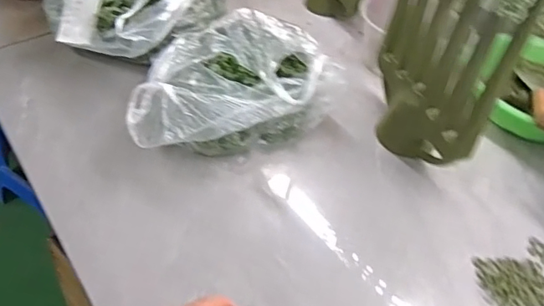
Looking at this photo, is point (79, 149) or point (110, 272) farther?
point (79, 149)

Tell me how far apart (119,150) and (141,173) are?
1.89 inches

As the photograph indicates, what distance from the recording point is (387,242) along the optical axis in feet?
1.95

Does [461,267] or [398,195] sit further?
[398,195]

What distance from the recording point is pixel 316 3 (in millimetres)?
906

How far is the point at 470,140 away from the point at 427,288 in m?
0.17

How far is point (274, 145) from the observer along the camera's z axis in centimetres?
67.4

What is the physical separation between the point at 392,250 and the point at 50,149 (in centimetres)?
41.5

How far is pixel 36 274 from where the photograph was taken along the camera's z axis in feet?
4.14

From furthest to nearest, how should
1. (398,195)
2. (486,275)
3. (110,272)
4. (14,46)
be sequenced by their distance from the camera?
(14,46)
(398,195)
(486,275)
(110,272)

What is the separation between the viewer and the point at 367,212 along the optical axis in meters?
0.63

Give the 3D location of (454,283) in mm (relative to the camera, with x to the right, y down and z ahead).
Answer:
(186, 131, 572)

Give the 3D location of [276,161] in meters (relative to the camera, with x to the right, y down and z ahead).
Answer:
(0.004, 0.009, 0.661)

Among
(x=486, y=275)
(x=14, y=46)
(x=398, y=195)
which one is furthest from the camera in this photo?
(x=14, y=46)

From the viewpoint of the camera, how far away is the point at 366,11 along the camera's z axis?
0.78m

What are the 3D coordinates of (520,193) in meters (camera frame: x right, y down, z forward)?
(0.302, 0.046, 0.674)

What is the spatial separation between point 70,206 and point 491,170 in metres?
0.52

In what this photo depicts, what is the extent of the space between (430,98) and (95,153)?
415mm

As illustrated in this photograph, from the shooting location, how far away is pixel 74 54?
2.425 feet

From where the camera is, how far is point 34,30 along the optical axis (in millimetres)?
799

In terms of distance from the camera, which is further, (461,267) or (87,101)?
(87,101)

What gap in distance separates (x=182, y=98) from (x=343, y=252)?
0.25 metres

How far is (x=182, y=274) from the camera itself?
0.54m
